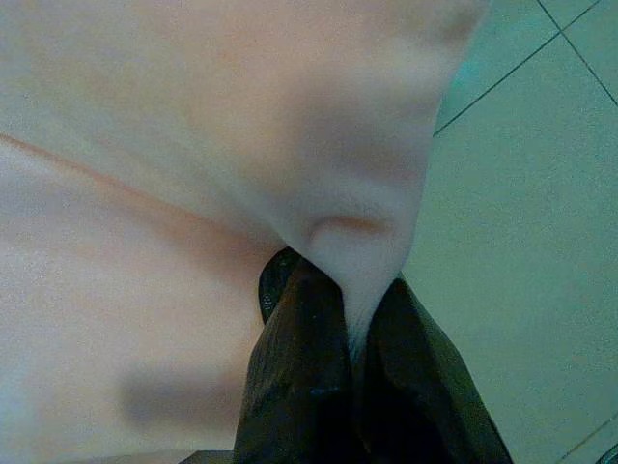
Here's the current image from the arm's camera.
Question: Report the depth value at the spot at (98, 345). In inches, please. Number only.
Answer: 4.0

Question: What's the depth of the spot at (364, 317) in this frame in inches? Number only.
Answer: 2.6

Question: Tell me the distance between the camera and the spot at (184, 345). In inches, please. Number only.
Answer: 4.0

Question: How far does the spot at (184, 345) sit from the spot at (65, 165) in inches? Number only.
Answer: 2.1

Question: Is distance camera to the spot at (306, 288) smaller than 2 inches? Return a boolean.
Answer: false

